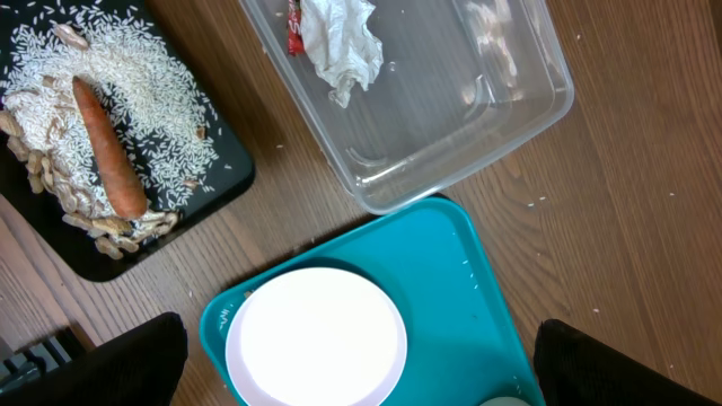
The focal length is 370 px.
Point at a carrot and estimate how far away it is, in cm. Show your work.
Location: (121, 182)
Edge pixels: (80, 79), (135, 217)
Size in pixels = sqrt((135 - 80)^2 + (217 - 79)^2) = 149 px
True size ≈ 12.6 cm
Distance = focal length * true size / size in pixels = 370 * 12.6 / 149 = 31.3 cm
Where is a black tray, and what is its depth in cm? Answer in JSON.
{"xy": [91, 264], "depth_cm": 33.6}
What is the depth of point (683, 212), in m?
0.428
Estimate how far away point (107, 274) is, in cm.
33.8
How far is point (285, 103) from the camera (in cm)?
34.7
